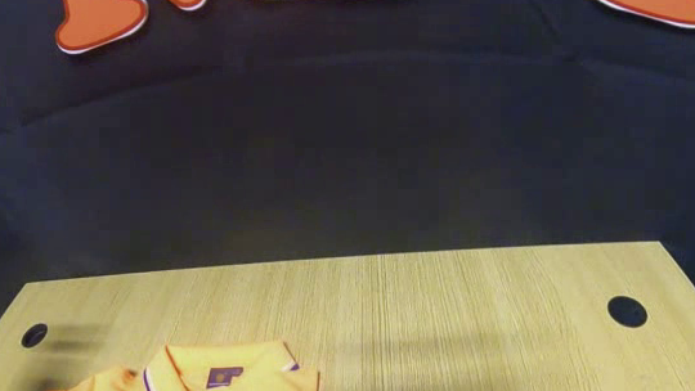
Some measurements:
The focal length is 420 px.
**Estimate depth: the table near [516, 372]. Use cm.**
approx. 34.7 centimetres

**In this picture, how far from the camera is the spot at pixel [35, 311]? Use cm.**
approx. 53.0 centimetres

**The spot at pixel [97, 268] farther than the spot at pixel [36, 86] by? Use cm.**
approx. 20.2 centimetres

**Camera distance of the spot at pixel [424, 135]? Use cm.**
approx. 43.4 centimetres

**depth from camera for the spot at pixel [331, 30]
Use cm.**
approx. 36.5 centimetres

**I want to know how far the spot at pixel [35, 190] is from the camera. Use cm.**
approx. 49.6 centimetres

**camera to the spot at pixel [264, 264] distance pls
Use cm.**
approx. 57.1 centimetres

